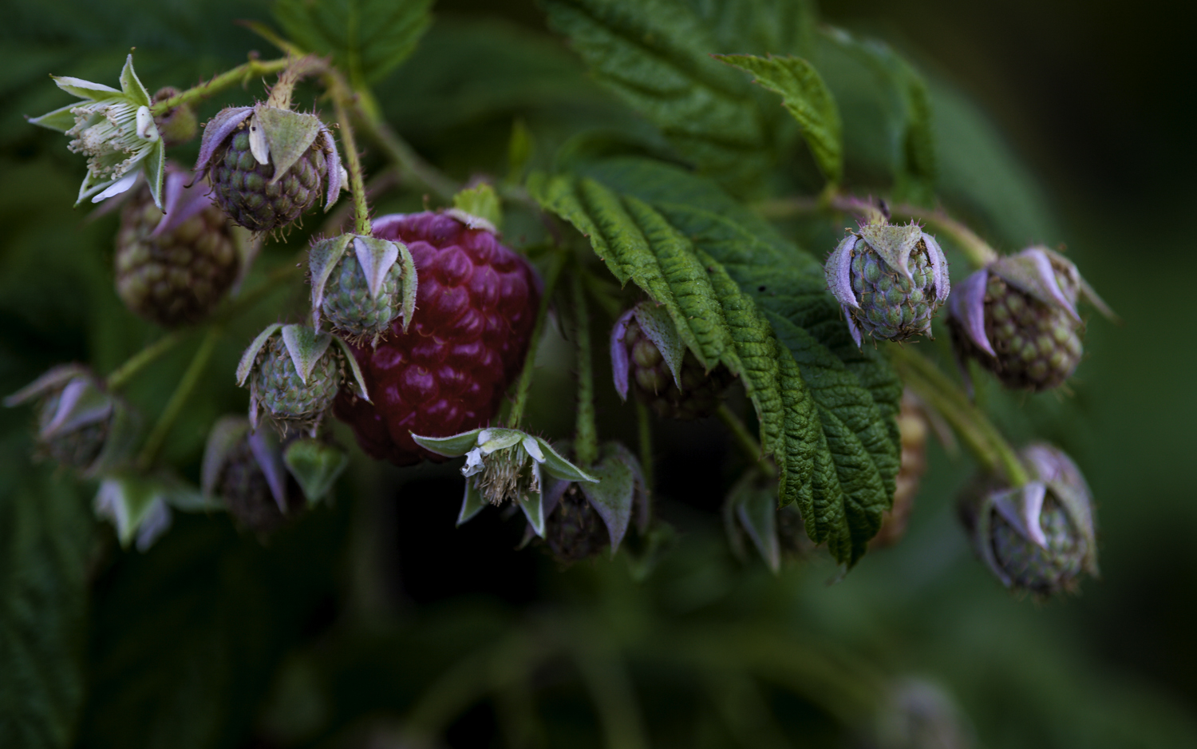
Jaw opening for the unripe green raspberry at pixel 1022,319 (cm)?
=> 1.2
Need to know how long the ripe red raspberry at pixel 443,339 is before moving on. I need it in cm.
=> 2.2
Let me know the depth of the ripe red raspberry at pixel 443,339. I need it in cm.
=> 10.5
